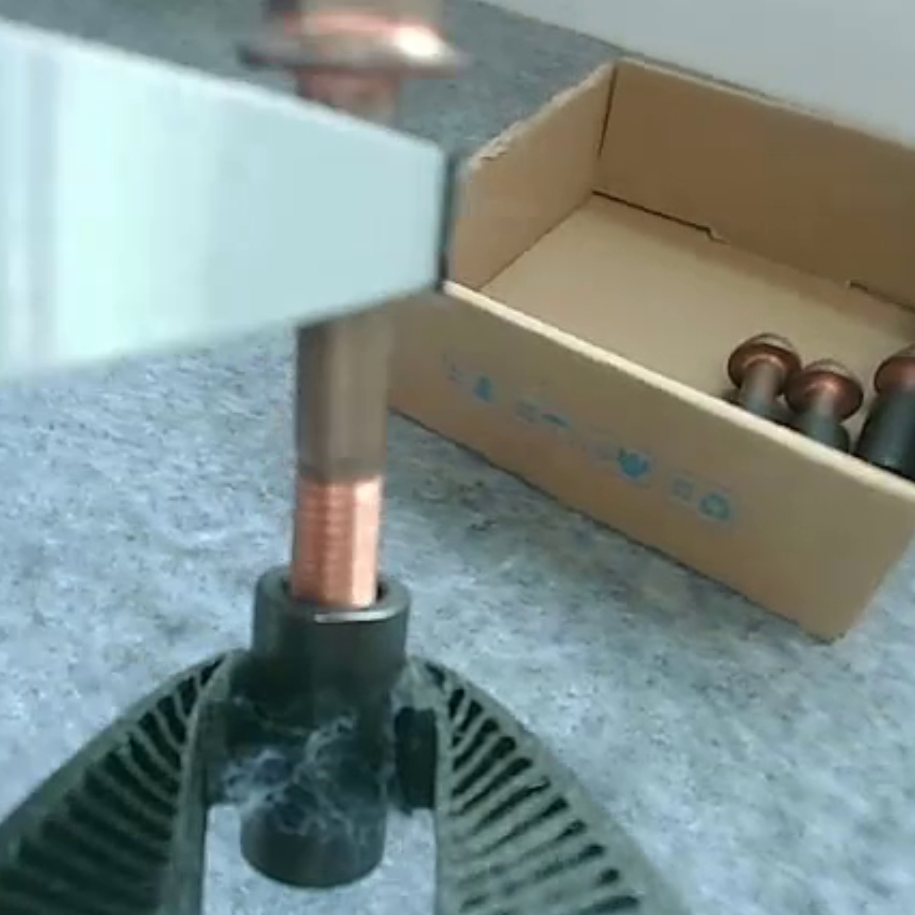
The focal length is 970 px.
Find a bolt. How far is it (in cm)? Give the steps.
Position in the image: (821, 394)
Opposite edges: (784, 389), (856, 410)
Size in the image = sqrt((856 - 784)^2 + (410 - 389)^2) = 75 px
Physical size ≈ 2.0 cm
Distance from the camera = focal length * physical size / size in the image = 970 * 2.0 / 75 = 25.9 cm
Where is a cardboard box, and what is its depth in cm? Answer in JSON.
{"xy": [669, 218], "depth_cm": 36.3}
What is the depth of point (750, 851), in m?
0.202
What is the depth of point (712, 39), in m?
0.445
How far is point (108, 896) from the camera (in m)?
0.084
